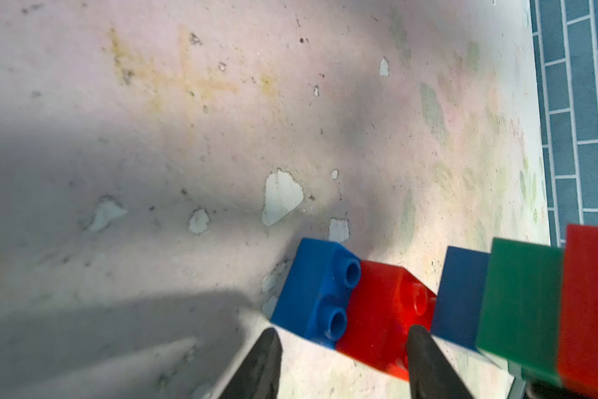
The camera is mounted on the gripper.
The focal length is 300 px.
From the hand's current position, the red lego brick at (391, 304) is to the right.
